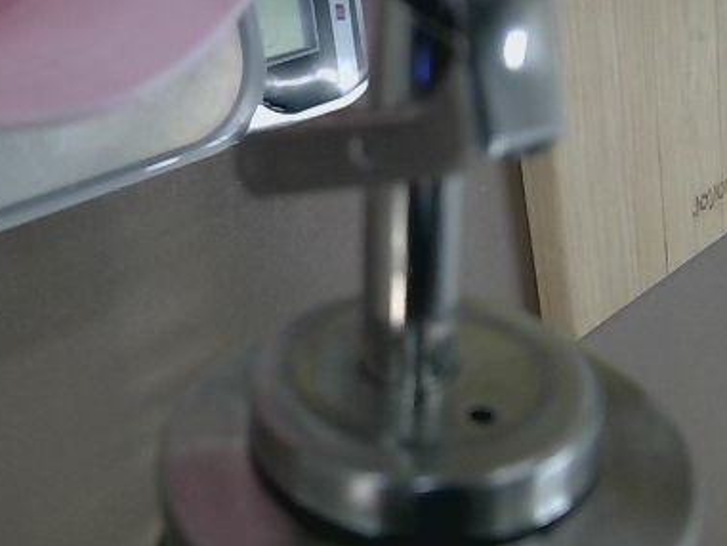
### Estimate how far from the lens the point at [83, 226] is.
23.0 cm, roughly.

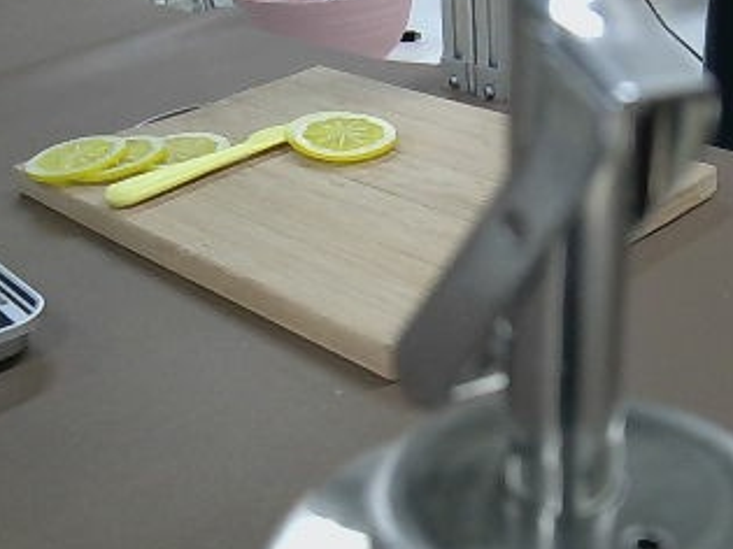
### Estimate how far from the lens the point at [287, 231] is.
53.4 cm, roughly.

